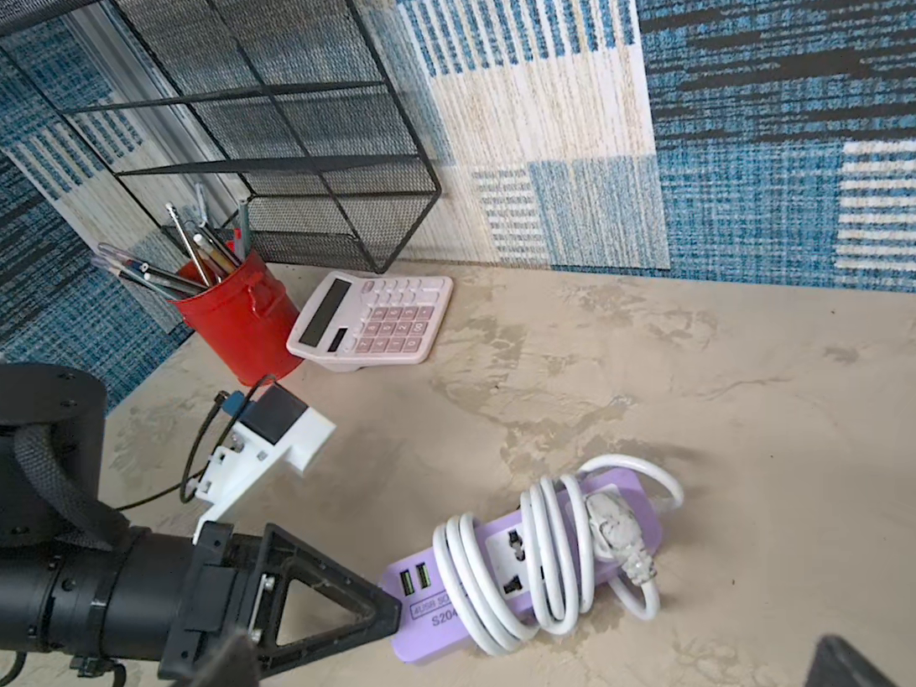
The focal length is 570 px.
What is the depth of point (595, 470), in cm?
36.2
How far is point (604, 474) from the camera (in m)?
0.351
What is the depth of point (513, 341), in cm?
53.5
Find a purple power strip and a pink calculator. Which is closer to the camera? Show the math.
Purple power strip: at (434, 629), depth: about 30.4 cm
Pink calculator: at (367, 322), depth: about 58.8 cm
Depths: 30.4 < 58.8
Closer to the camera: purple power strip
